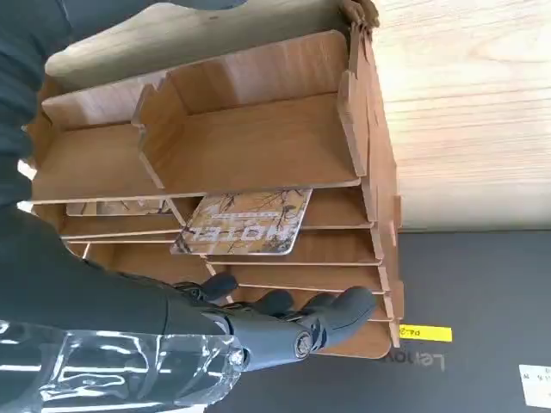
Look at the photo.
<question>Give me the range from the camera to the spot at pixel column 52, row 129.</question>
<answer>25.0 centimeters</answer>
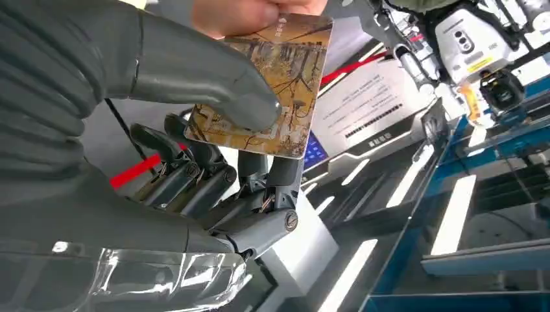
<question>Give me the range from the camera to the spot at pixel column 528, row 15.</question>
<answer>161.3 centimeters</answer>
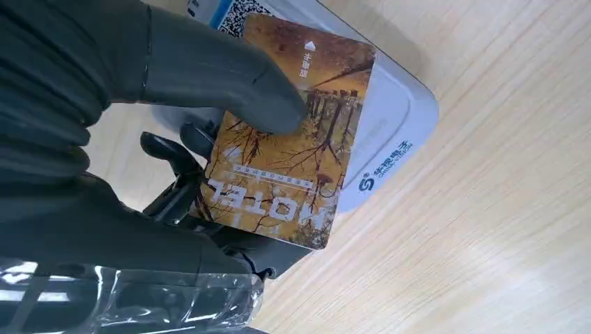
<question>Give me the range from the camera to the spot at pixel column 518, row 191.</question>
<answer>17.9 centimeters</answer>
